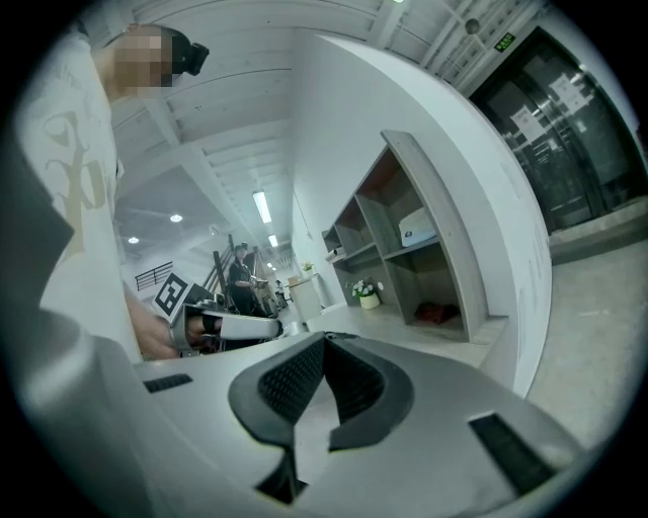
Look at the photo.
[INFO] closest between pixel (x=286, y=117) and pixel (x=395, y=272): Pixel (x=395, y=272).
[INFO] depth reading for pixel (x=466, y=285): 291 millimetres.
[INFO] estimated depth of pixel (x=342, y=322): 834 millimetres.
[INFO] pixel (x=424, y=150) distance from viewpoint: 365 millimetres.
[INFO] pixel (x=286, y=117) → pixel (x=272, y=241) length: 2822 millimetres.
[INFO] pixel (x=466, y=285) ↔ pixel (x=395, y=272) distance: 266 millimetres.
